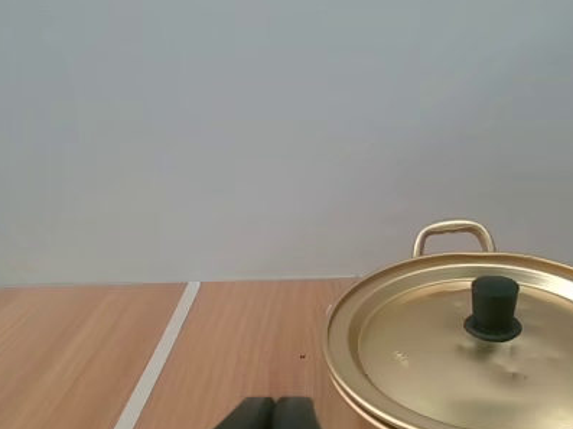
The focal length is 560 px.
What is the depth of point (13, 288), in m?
0.509
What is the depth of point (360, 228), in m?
0.477
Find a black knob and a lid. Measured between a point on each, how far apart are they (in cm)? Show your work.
Black knob: pixel (492, 324), depth ≈ 27.0 cm
Lid: pixel (466, 350), depth ≈ 26.4 cm
Difference across the image ≈ 1.8 cm
Depth difference = 27.0 - 26.4 = 0.6 cm
Straight-line distance = √(difference across the image² + depth difference²) = √(1.8² + 0.6²) = 1.9 cm
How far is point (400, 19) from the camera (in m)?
0.391
